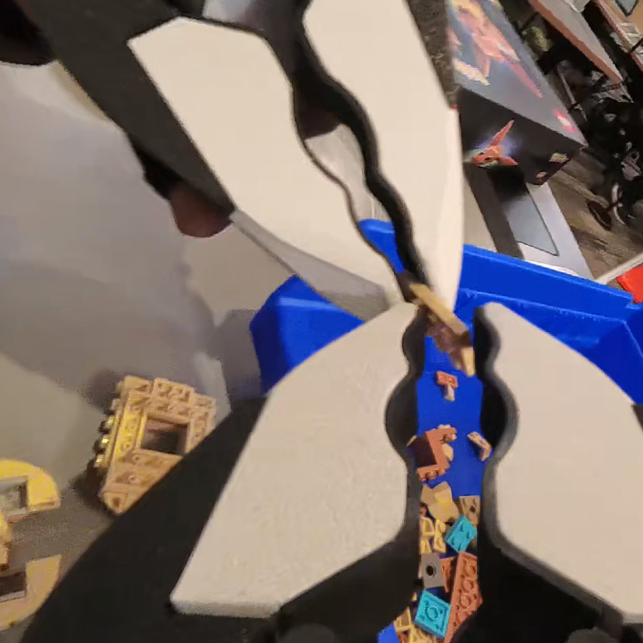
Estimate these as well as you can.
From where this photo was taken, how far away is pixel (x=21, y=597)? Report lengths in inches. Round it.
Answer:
around 7 inches
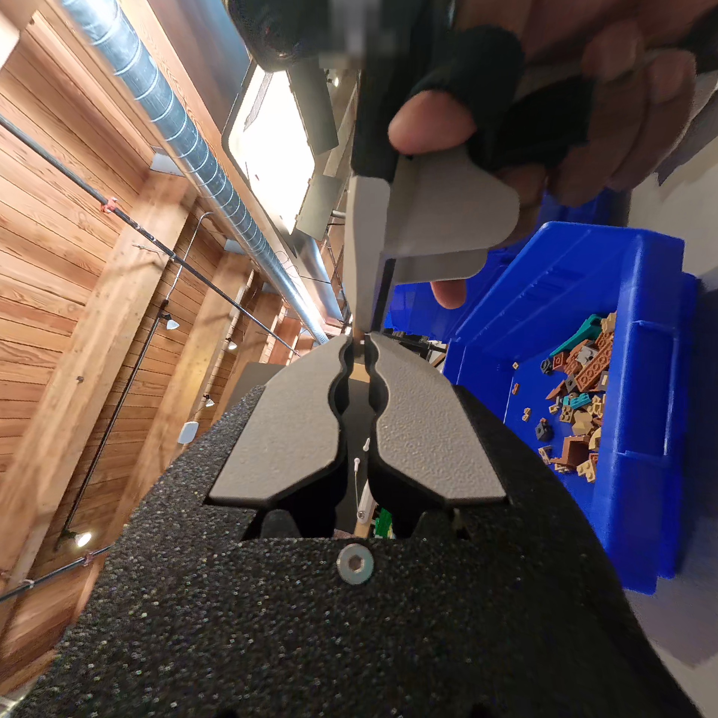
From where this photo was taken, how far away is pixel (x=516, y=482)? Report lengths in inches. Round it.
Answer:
around 3 inches
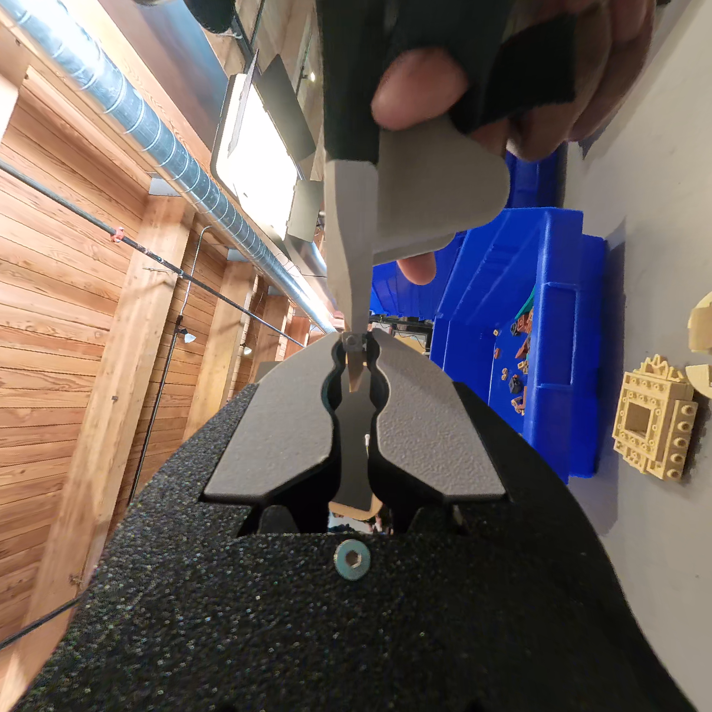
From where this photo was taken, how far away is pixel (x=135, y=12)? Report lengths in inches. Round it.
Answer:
around 64 inches
